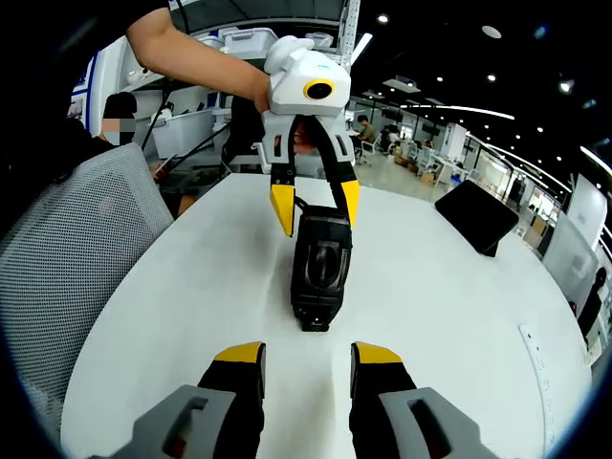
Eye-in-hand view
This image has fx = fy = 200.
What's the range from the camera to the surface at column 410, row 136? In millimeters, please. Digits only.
4618
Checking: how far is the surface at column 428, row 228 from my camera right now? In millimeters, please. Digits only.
380
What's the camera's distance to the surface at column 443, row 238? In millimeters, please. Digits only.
347
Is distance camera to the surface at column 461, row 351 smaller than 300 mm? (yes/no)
Yes
